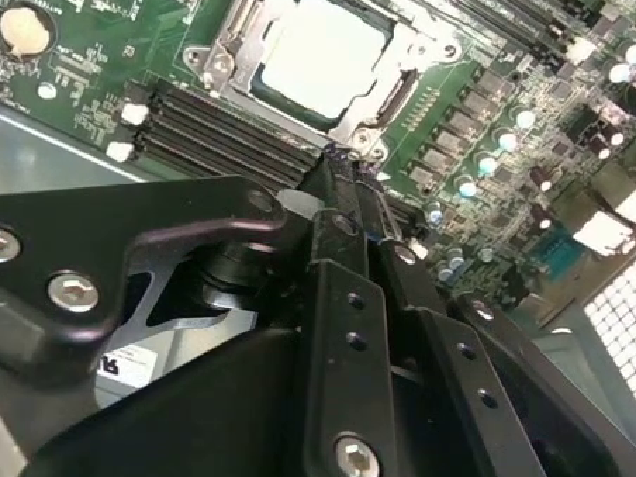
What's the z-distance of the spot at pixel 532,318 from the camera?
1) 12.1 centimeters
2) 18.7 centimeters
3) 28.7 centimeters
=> 3
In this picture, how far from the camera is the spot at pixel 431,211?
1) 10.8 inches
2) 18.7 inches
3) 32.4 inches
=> 1
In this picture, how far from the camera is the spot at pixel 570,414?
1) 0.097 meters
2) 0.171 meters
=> 1
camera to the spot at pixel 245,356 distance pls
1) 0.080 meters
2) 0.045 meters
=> 1
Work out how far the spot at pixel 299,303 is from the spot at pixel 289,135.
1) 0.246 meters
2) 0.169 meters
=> 2
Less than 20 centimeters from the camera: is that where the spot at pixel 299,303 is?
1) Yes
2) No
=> 1
